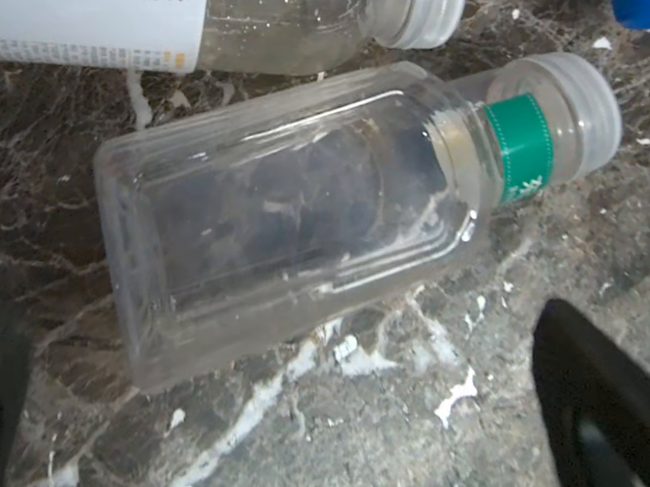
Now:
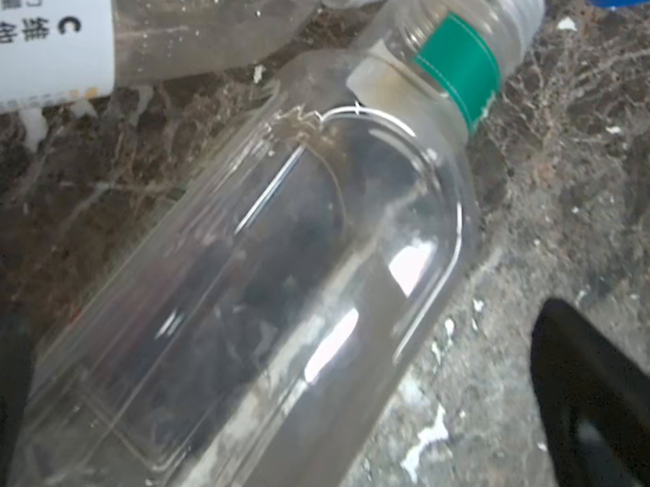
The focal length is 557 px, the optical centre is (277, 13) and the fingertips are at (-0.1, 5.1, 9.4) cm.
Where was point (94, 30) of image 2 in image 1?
[191, 2]
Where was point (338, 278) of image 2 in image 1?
[386, 253]
